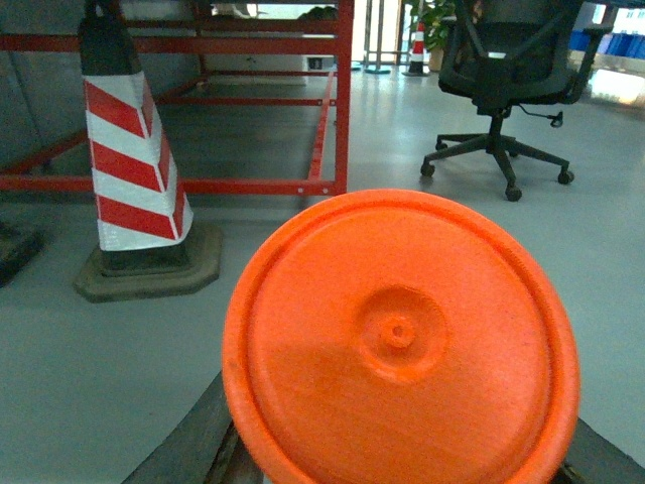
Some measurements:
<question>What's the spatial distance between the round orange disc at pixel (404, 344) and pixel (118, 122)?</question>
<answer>Around 103.4 cm.</answer>
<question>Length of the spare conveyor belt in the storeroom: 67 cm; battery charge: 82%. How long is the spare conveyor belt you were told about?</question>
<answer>67 cm</answer>
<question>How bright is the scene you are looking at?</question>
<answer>Well lit, fairly bright</answer>
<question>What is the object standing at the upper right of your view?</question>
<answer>It is a black office chair on wheels.</answer>
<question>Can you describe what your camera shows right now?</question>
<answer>A round orange object is close to the camera at the bottom, with a grey floor, a red and white striped traffic cone, a red metal frame and a black office chair behind it.</answer>
